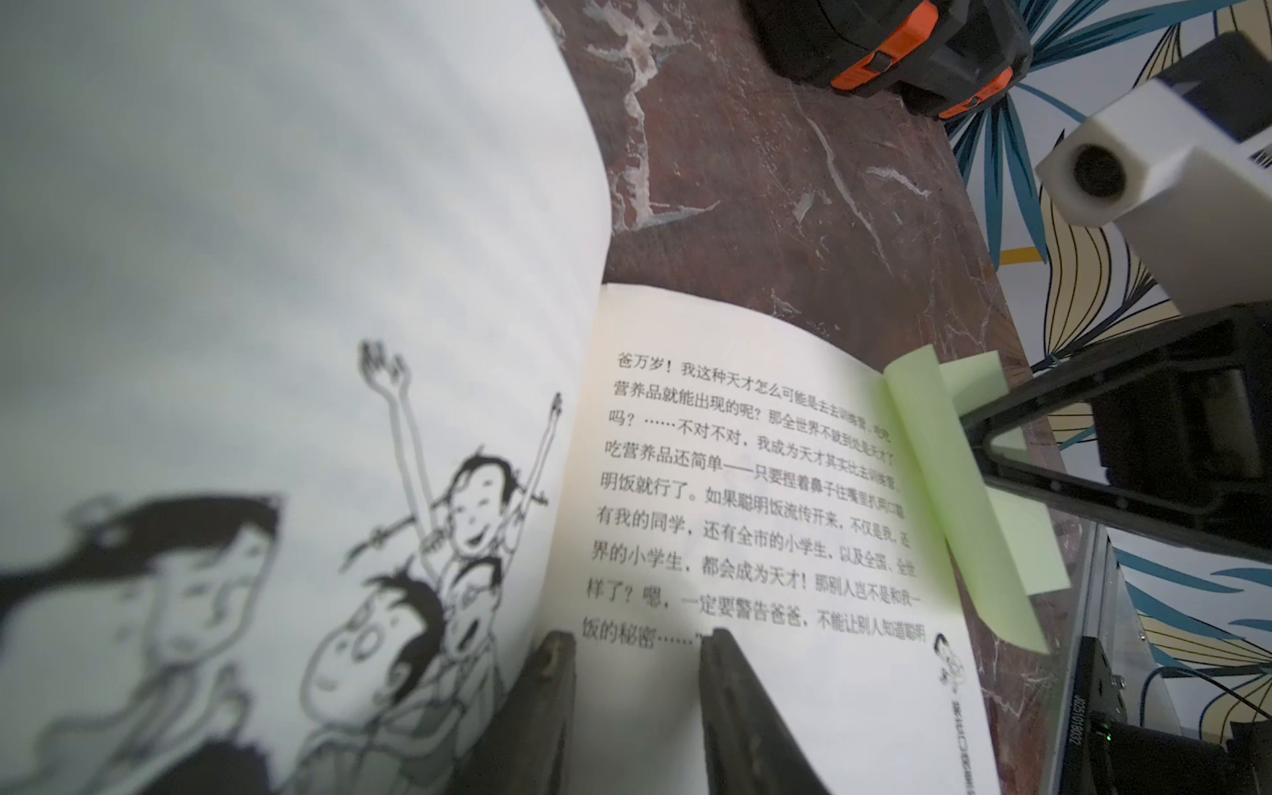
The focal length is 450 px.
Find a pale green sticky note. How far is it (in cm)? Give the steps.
Position in the image: (911, 376)
Opposite edges: (936, 518), (989, 498)
Size in the image = sqrt((989 - 936)^2 + (518 - 498)^2) = 57 px
Real size ≈ 1.8 cm
Distance from the camera = focal length * real size / size in the image = 450 * 1.8 / 57 = 14.2 cm
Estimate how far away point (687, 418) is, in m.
0.13
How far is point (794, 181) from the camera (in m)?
0.25
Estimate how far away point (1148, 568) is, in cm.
51.6
